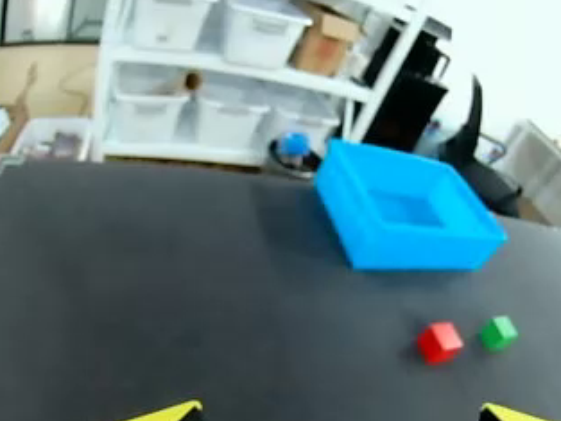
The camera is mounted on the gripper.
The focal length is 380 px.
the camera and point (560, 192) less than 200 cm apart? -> No.
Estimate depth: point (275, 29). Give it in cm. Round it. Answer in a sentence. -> The estimated depth of point (275, 29) from the camera is 125 cm.
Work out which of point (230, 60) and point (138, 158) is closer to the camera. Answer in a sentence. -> When point (230, 60) and point (138, 158) are compared by distance to the camera, the closer is point (230, 60).
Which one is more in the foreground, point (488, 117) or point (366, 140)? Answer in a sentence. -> Of point (488, 117) and point (366, 140), nearest the camera position is point (366, 140).
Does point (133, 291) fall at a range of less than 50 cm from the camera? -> Yes.
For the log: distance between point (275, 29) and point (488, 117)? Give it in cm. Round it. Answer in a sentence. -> Point (275, 29) and point (488, 117) are 189 cm apart.
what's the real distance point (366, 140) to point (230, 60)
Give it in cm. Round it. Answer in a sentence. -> A straight line from point (366, 140) to point (230, 60) would be 89 cm long.
